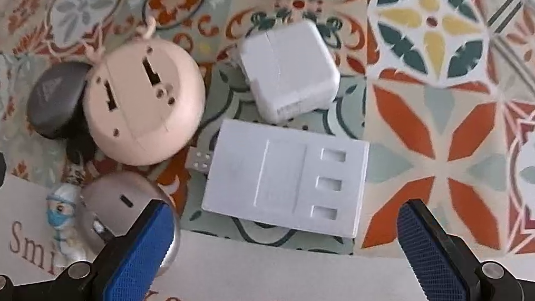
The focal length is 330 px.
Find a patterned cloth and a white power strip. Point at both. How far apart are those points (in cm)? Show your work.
Patterned cloth: at (516, 94), depth ≈ 17.9 cm
White power strip: at (270, 175), depth ≈ 15.5 cm
Difference in the image plane ≈ 16.9 cm
Depth difference = 17.9 - 15.5 = 2.4 cm
Straight-line distance = √(difference in the image plane² + depth difference²) = √(16.9² + 2.4²) = 17.1 cm
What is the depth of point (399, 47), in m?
0.20
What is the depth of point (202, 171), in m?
0.16
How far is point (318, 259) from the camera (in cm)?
15.5
